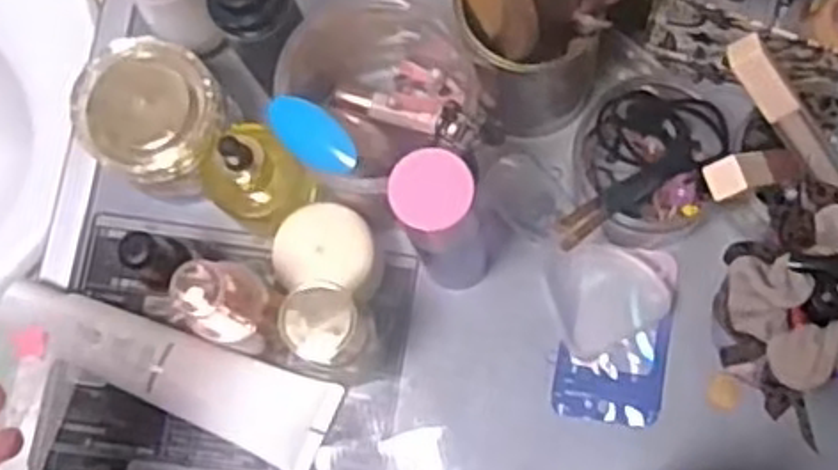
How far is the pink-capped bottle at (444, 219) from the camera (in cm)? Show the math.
Endpoints: (411, 151), (477, 284)
True size ≈ 7.2 cm
Size in pixels = sqrt((477 - 411)^2 + (284 - 151)^2) = 148 px
Focal length ≈ 1030 px
Distance = focal length * true size / size in pixels = 1030 * 7.2 / 148 = 50.1 cm
